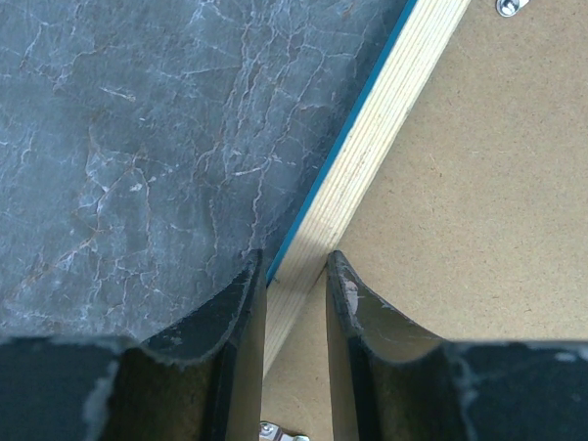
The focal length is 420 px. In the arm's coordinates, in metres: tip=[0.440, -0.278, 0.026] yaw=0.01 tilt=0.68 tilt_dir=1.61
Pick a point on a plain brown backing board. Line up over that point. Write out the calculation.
Plain brown backing board: pixel (527, 235)
Spot straight below the gripper: (296, 260)
Offset right in the picture ≈ 0.083 m
Offset up in the picture ≈ 0.008 m
Picture right, in the arm's axes = (cos(yaw), sin(yaw)) = (cos(0.01), sin(0.01)) = (1.000, 0.010)
Picture up, in the arm's axes = (-sin(yaw), cos(yaw)) = (-0.010, 1.000)
Move = offset right × picture right + offset up × picture up = 0.083 × (1.000, 0.010) + 0.008 × (-0.010, 1.000) = (0.083, 0.009) m
Goal = tip + move = (0.440, -0.278) + (0.083, 0.009) = (0.523, -0.269) m
Length of the move = √(0.083² + 0.009²) = 0.083 m
Lined up already (within 0.02 m)? 0.083 ≥ 0.02, so no
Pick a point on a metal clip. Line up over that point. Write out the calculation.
Metal clip: pixel (519, 0)
Spot straight below the gripper: (296, 260)
Offset right in the picture ≈ 0.071 m
Offset up in the picture ≈ 0.086 m
Picture right, in the arm's axes = (cos(yaw), sin(yaw)) = (cos(0.01), sin(0.01)) = (1.000, 0.010)
Picture up, in the arm's axes = (-sin(yaw), cos(yaw)) = (-0.010, 1.000)
Move = offset right × picture right + offset up × picture up = 0.071 × (1.000, 0.010) + 0.086 × (-0.010, 1.000) = (0.070, 0.087) m
Goal = tip + move = (0.440, -0.278) + (0.070, 0.087) = (0.510, -0.191) m
Length of the move = √(0.070² + 0.087²) = 0.112 m
Lined up already (within 0.02 m)? 0.112 ≥ 0.02, so no
